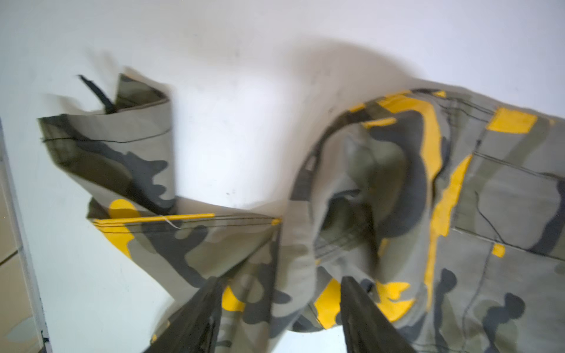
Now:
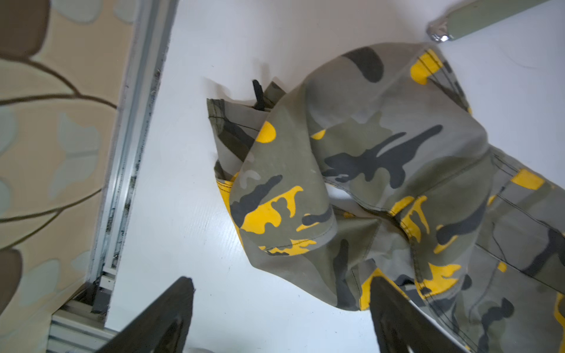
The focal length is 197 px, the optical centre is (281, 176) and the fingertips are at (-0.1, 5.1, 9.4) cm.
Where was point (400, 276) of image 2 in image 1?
[362, 281]
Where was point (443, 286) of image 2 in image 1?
[395, 312]
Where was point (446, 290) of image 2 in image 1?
[402, 315]
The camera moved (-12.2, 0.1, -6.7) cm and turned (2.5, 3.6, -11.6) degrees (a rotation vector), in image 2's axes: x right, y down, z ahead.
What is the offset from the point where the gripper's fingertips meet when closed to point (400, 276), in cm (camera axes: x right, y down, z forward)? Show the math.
Same point in image 1: (362, 281)
Lens distortion: small
With the camera's turn undone = (362, 281) rotated by (-2.5, -3.6, 11.6) degrees = (326, 303)
Shift in x = 326 - 400 = -74 px
Pixels from centre = 326 - 281 = 45 px
Depth = (focal length * move right - pixels from centre * move ahead) / shift = (197 * (-12.2) - 45 * (-6.7)) / (-74) = (-2403.4 - (-301.5)) / (-74) = -2101.9 / (-74) = 28.4 cm
Right of the camera ~ 17.1 cm
Down from the camera ~ 13.5 cm
From the fingertips = (right, down, depth) - fingertips = (17.1, 13.5, 28.4) - (-0.1, 5.1, 9.4) = (17.2, 8.4, 19.0) cm
Between the fingers? no
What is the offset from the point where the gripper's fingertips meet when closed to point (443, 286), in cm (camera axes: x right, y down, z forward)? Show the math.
Same point in image 1: (395, 312)
Lens distortion: small
With the camera's turn undone = (395, 312) rotated by (-2.5, -3.6, 11.6) degrees = (352, 340)
Shift in x = 352 - 443 = -91 px
Pixels from centre = 352 - 281 = 71 px
Depth = (focal length * move right - pixels from centre * move ahead) / shift = (197 * (-12.2) - 71 * (-6.7)) / (-91) = (-2403.4 - (-475.7)) / (-91) = -1927.7 / (-91) = 21.2 cm
Right of the camera ~ 17.4 cm
Down from the camera ~ 11.2 cm
From the fingertips = (right, down, depth) - fingertips = (17.4, 11.2, 21.2) - (-0.1, 5.1, 9.4) = (17.5, 6.1, 11.8) cm
Between the fingers? no
